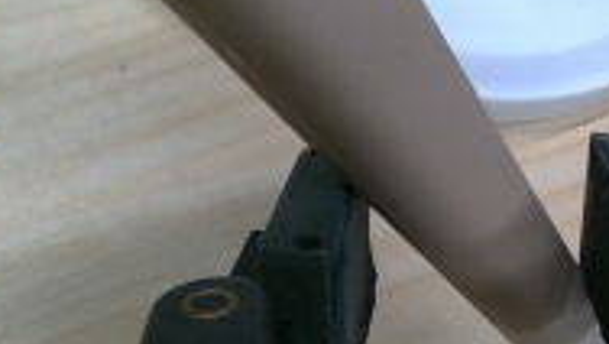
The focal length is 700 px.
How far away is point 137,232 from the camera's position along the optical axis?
143 mm

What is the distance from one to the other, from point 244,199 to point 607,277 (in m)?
0.080

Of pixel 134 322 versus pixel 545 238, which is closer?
pixel 545 238

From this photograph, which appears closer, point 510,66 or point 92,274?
point 92,274

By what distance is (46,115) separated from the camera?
0.147 m

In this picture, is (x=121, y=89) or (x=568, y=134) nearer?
(x=121, y=89)

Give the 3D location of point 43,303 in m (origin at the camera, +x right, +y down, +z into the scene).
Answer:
(-0.045, 0.024, 0.134)

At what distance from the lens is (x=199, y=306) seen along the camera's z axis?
0.251ft

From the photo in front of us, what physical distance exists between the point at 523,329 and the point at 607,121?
0.345ft

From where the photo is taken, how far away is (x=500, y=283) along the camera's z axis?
0.092 meters

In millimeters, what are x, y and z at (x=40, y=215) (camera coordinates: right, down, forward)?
(-48, 8, 140)

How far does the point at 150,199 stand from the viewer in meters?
0.145

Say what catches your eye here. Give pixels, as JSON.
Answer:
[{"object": "handle", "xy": [396, 79]}]

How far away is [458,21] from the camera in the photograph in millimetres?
168

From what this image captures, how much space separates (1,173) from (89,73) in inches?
1.03

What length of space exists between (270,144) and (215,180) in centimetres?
1.4

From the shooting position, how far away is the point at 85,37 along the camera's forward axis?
0.509ft

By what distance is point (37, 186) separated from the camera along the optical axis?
14.2cm
